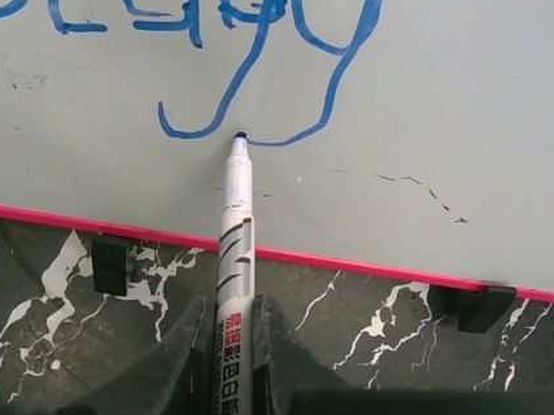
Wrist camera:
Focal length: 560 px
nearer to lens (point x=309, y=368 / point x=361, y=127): point x=309, y=368
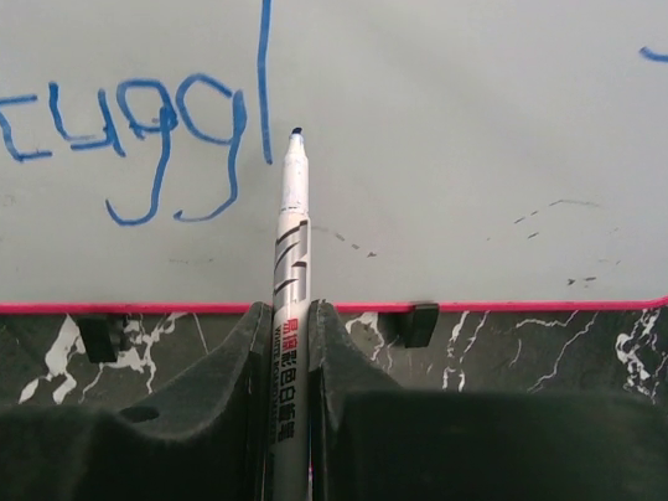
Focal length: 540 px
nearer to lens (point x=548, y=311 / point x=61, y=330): point x=61, y=330
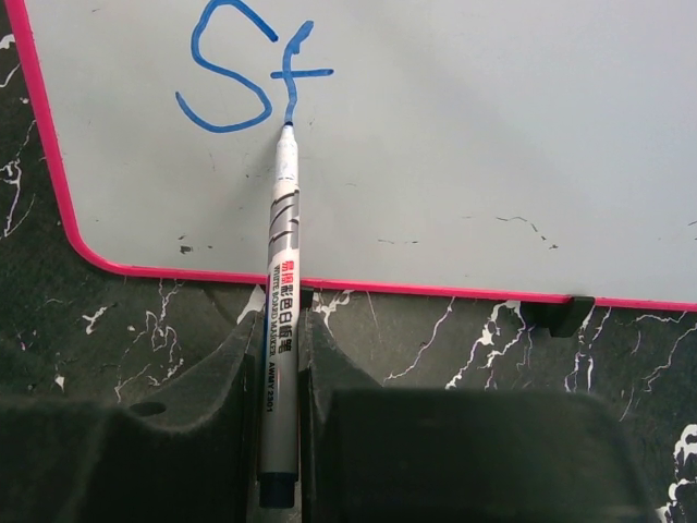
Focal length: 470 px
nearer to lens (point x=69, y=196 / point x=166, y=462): point x=166, y=462
